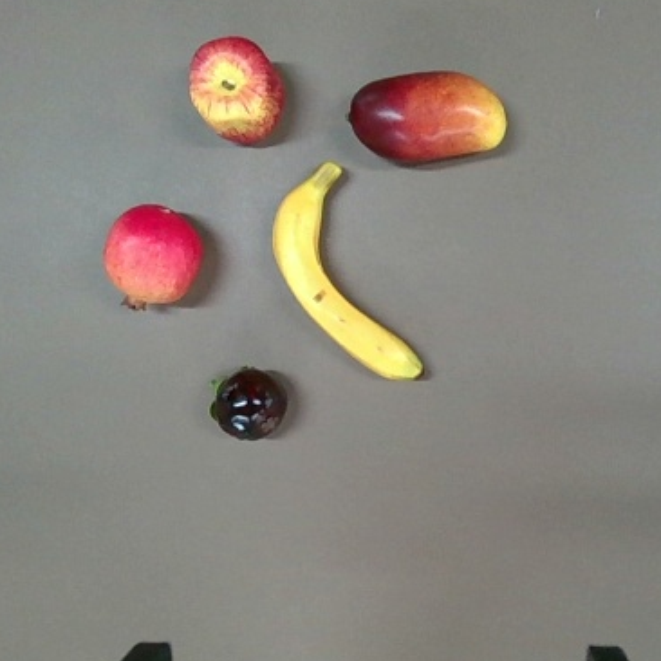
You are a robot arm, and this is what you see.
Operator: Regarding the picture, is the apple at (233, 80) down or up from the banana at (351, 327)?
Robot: up
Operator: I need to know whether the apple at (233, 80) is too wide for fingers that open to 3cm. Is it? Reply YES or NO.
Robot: YES
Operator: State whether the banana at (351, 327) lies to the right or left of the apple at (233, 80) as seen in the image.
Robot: right
